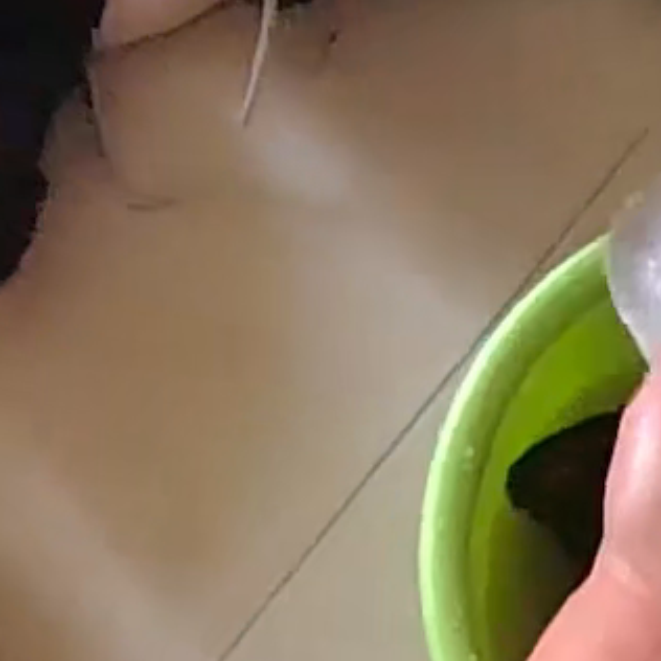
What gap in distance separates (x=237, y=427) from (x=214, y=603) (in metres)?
0.10

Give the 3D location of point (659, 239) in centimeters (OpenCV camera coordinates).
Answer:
(11.6, -3.2, 43.1)

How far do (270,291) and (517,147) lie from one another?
18.0 centimetres

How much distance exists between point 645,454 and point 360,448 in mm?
309

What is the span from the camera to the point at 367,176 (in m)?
0.69

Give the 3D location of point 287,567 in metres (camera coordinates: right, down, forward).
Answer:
(-0.024, 0.130, 0.637)

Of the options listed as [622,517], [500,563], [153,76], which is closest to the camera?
[622,517]

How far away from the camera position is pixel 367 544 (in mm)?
642

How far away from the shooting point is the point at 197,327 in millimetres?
642

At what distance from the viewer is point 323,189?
0.68 m

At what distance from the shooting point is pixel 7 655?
1.917ft

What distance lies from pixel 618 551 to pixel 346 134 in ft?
1.32

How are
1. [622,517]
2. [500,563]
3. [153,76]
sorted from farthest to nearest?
[153,76] > [500,563] > [622,517]

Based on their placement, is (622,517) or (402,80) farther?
(402,80)

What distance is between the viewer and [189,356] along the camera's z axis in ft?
2.10

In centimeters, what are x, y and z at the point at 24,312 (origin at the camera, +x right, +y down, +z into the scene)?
(-18.7, -1.1, 70.5)

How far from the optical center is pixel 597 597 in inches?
13.69

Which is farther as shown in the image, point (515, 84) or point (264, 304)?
point (515, 84)

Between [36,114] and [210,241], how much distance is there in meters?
0.14

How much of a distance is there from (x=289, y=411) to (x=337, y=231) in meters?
0.10

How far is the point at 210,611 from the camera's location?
0.62 metres

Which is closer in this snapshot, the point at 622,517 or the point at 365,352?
the point at 622,517

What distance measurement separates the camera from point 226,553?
0.63 meters
